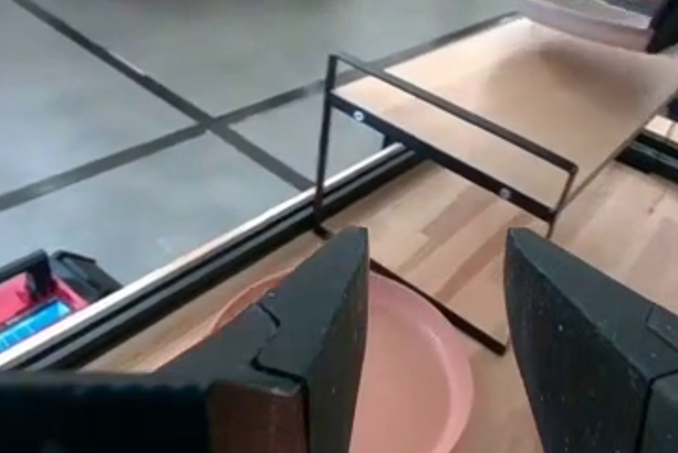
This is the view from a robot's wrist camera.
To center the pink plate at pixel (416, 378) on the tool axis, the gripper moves 8 mm to the right and 251 mm down.
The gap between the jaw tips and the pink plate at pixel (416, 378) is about 362 mm.
